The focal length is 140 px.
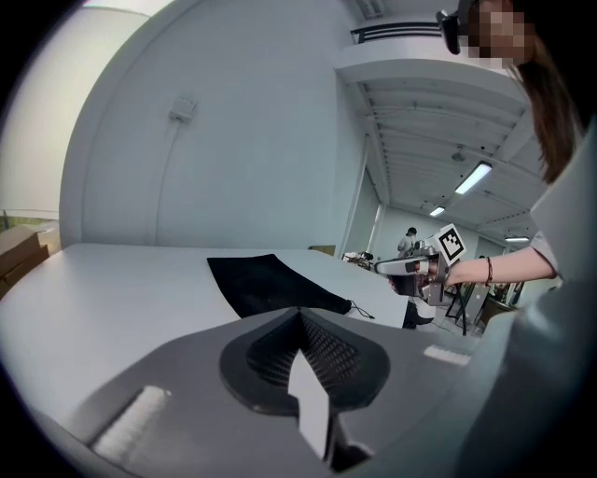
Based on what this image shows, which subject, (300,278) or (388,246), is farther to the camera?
(388,246)

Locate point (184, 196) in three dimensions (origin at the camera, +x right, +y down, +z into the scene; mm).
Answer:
(-443, -160, 452)

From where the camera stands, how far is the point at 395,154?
88.76 inches

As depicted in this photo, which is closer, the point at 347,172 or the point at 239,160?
the point at 239,160

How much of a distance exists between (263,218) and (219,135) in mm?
475

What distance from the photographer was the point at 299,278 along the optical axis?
415 mm

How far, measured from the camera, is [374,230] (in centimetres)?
491.8

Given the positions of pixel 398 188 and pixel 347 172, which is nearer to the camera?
pixel 347 172

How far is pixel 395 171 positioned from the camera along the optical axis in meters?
2.885

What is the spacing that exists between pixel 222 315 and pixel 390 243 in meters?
5.568

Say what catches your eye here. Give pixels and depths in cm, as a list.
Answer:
- thin drawstring [360, 311]: 31.5 cm

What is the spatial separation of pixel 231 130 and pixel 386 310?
2.934 ft

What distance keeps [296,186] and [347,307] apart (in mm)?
818

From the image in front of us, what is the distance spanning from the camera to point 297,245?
3.667 ft

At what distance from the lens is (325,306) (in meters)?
0.298

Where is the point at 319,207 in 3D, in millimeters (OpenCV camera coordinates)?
(198, -265, 1231)

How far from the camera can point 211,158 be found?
0.487 metres

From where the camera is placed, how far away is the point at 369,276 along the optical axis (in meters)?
0.624
